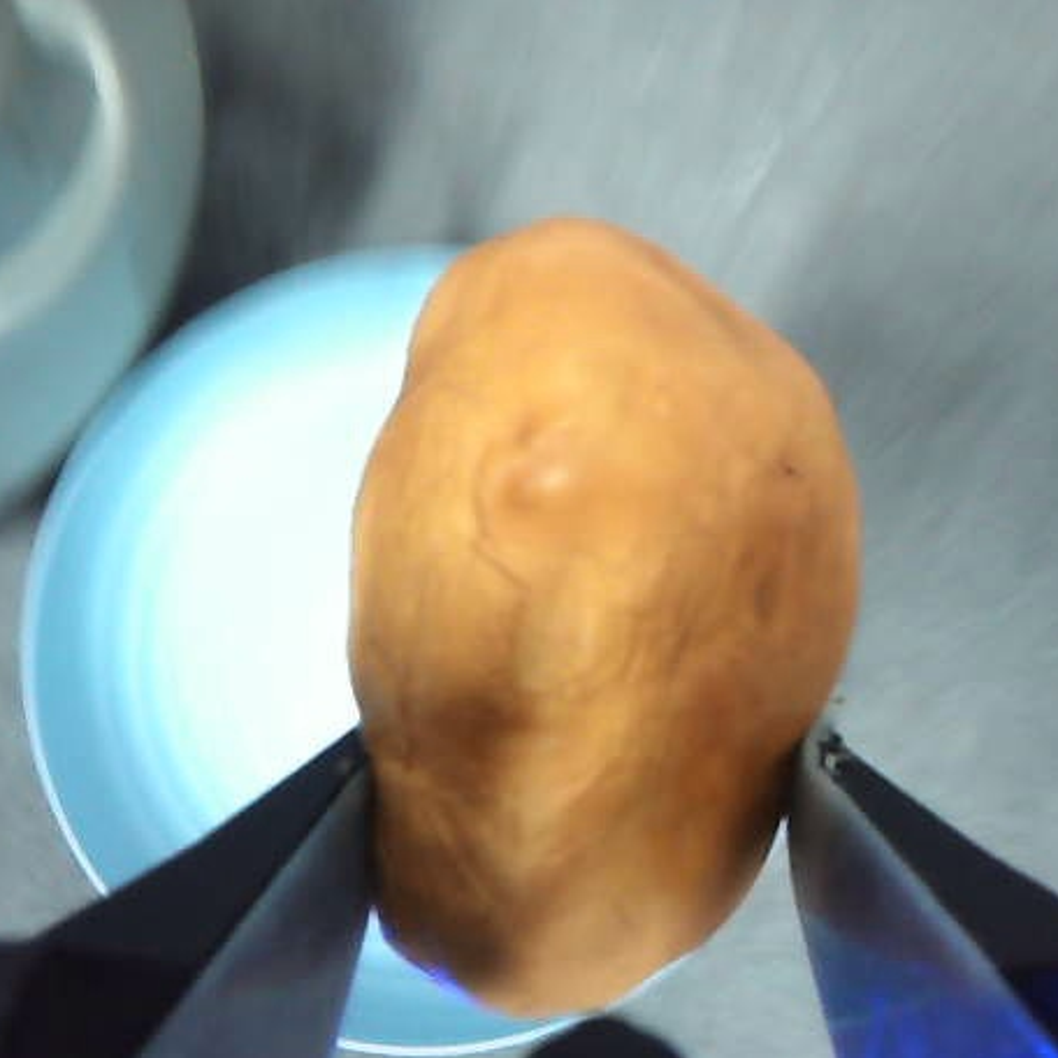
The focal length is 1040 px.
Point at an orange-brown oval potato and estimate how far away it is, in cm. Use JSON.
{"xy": [606, 518], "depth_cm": 9.5}
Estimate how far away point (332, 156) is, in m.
0.298
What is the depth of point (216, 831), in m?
0.098
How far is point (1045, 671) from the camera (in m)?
0.283
